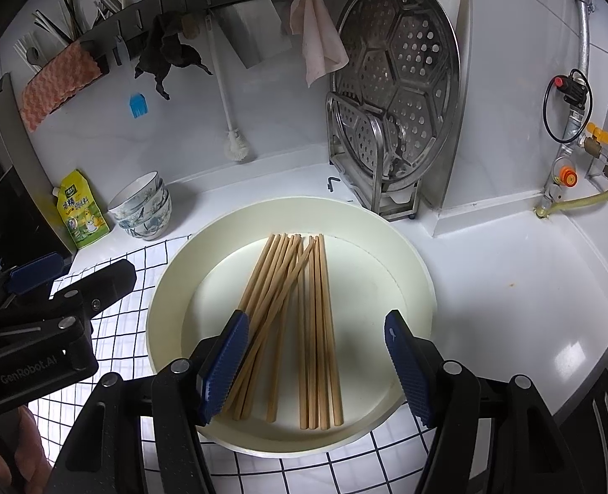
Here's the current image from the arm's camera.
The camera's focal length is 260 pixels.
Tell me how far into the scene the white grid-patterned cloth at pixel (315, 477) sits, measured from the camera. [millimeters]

~168 mm.

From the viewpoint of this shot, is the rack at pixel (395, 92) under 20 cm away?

Nope.

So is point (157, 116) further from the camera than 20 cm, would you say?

Yep.

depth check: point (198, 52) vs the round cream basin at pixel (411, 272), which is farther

Point (198, 52).

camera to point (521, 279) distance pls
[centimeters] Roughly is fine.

~28 cm.

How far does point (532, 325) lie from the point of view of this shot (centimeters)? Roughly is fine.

~23 cm.

